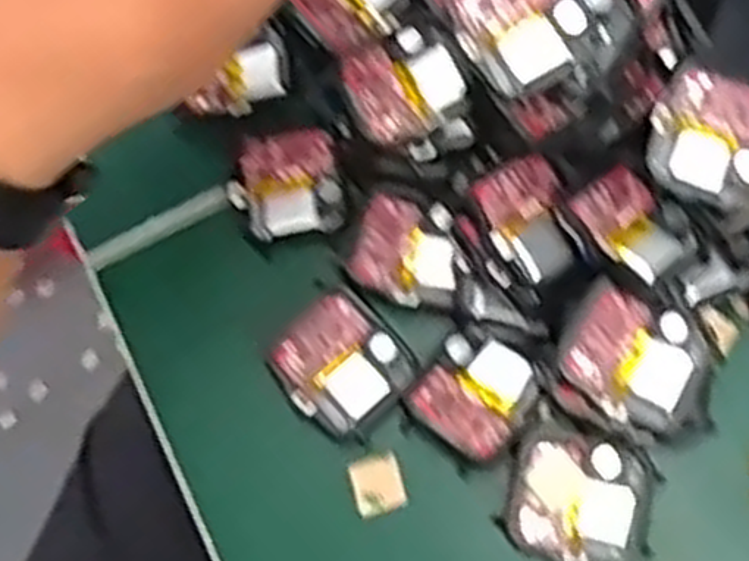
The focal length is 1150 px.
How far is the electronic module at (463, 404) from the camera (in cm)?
36.6
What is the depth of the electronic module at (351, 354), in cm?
37.3
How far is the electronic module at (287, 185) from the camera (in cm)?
39.3
